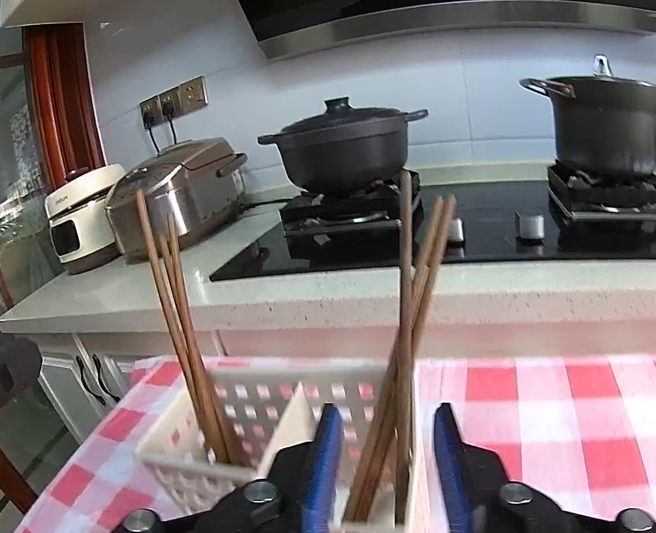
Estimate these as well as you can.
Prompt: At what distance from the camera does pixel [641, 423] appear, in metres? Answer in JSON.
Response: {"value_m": 0.267}

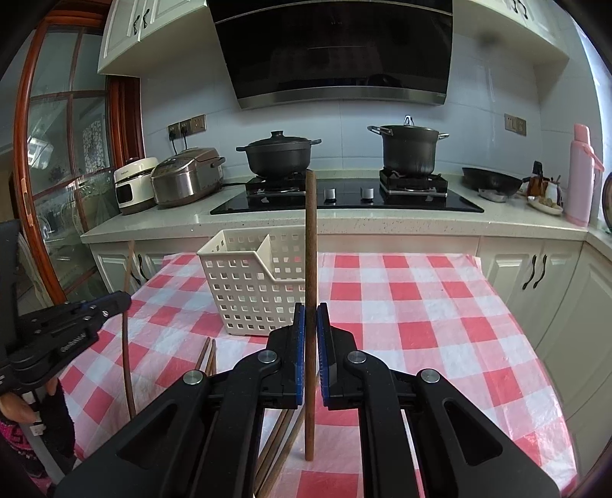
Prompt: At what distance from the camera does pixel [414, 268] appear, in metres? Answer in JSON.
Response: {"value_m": 0.481}

